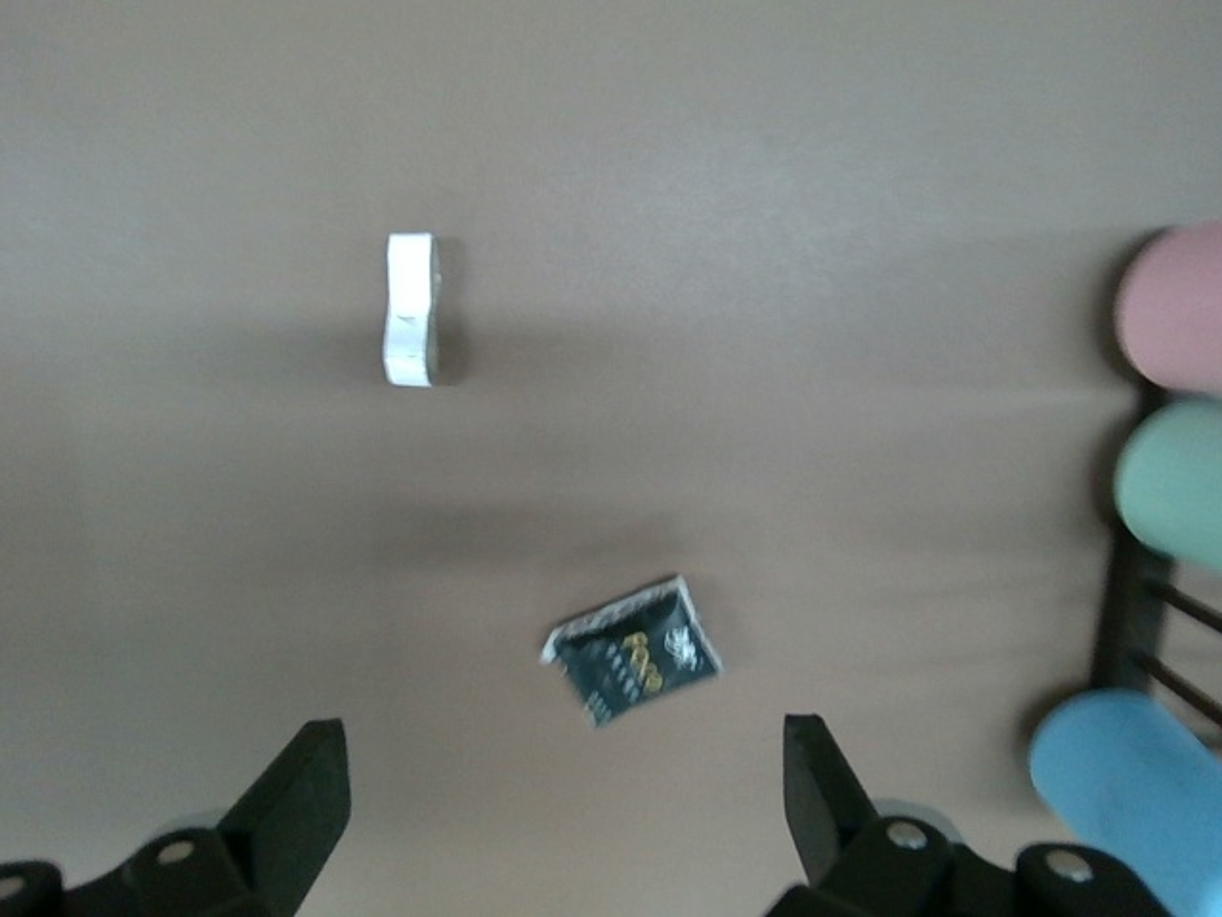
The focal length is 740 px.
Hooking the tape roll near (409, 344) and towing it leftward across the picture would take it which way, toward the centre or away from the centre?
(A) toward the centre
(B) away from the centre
(B)
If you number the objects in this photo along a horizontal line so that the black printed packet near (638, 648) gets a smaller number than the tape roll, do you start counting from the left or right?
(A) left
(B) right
(B)
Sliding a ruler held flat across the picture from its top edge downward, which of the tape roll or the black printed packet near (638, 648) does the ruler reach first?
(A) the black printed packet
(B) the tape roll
(B)
